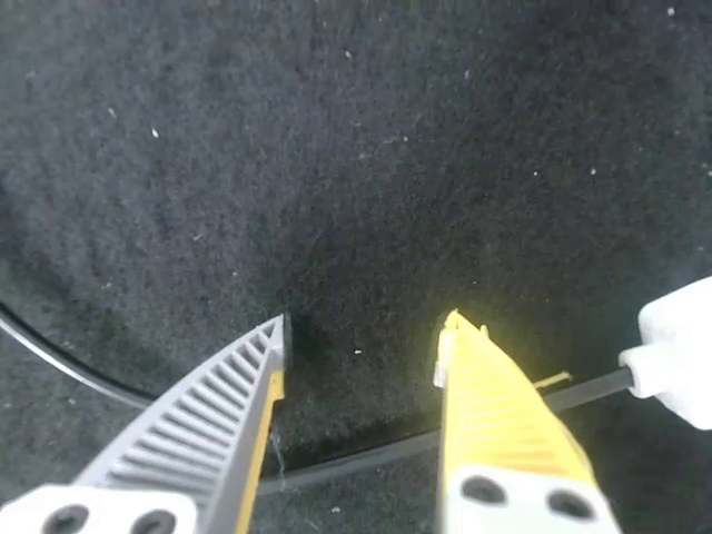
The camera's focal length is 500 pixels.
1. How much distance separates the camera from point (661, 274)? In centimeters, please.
Relative to the camera, point (661, 274) sits at a depth of 12.2 cm.
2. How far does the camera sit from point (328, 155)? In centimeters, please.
Seen from the camera, point (328, 155) lies at a depth of 11.4 cm.
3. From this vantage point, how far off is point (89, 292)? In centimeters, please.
Point (89, 292) lies at roughly 11.7 cm from the camera.
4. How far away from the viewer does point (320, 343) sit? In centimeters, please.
Point (320, 343) appears at a camera distance of 12.1 cm.
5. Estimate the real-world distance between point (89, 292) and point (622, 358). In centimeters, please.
The 3D distance between point (89, 292) and point (622, 358) comes to 12.6 cm.
